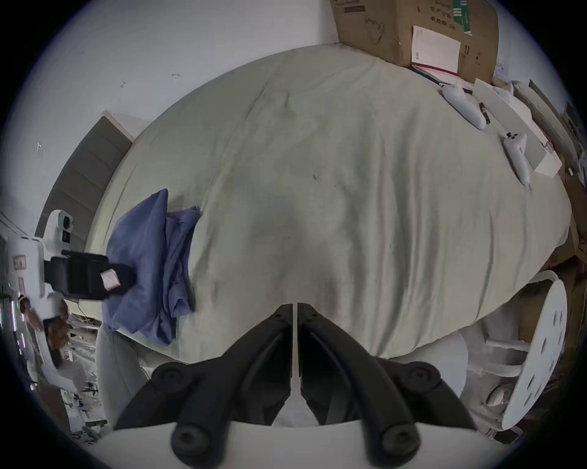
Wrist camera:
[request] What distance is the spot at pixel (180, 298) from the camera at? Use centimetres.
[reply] around 15.8cm
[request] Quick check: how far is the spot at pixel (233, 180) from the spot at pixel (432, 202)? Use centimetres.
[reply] around 22.9cm
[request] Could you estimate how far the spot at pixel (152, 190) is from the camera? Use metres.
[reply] around 0.279m
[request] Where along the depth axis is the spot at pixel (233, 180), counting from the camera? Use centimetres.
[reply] around 20.6cm
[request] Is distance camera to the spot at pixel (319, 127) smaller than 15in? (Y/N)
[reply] Y
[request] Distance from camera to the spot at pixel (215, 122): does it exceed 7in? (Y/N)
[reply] Y
